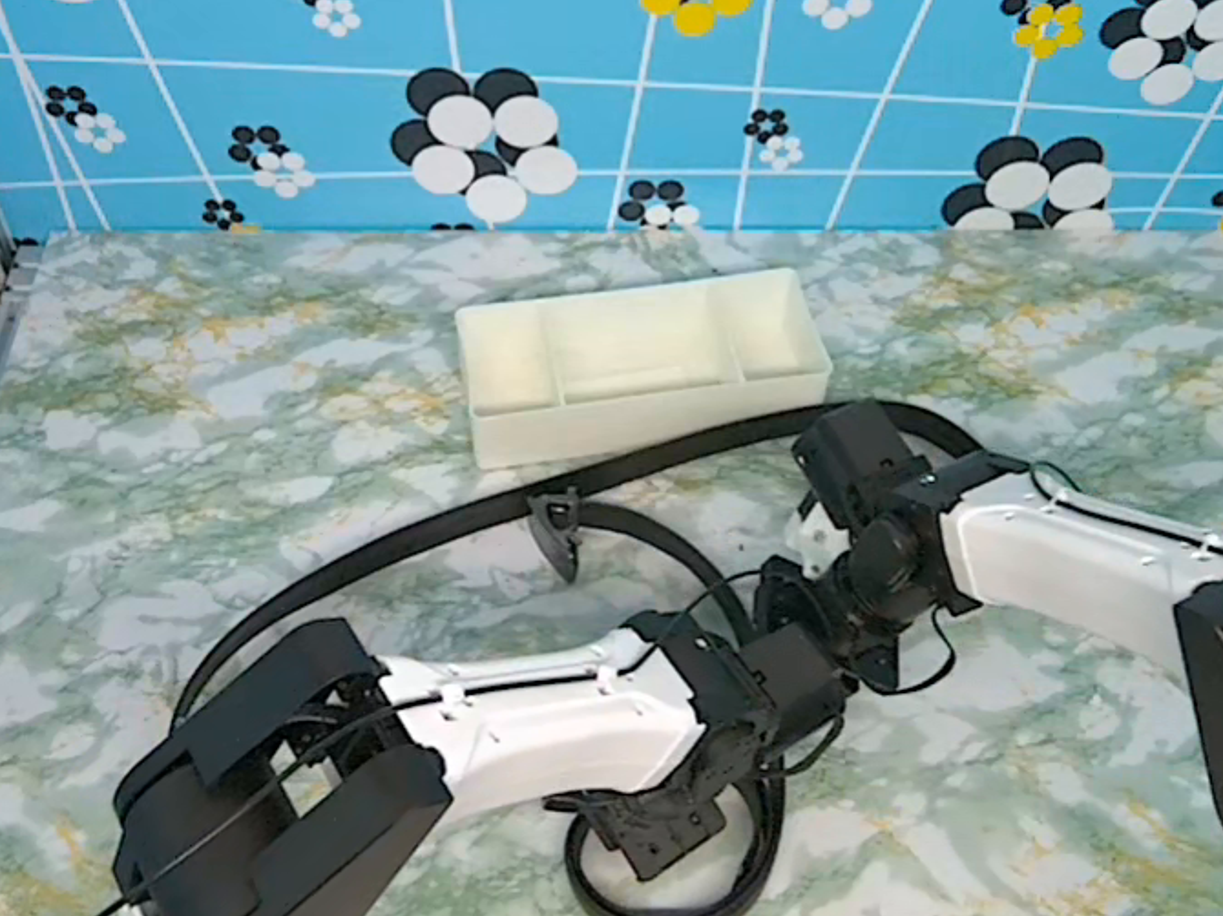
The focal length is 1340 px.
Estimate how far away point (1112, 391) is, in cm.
113.9
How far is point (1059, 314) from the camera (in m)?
1.188
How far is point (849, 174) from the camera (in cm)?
121.2
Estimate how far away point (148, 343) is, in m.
1.164
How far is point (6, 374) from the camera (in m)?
1.158
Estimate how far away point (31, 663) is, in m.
0.978
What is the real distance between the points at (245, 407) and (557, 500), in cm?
29.3
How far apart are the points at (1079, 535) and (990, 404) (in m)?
0.506
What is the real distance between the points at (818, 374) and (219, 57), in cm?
55.4
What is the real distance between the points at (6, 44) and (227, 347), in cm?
30.4
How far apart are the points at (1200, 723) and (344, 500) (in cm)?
67.2
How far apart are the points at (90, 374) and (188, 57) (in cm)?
28.1
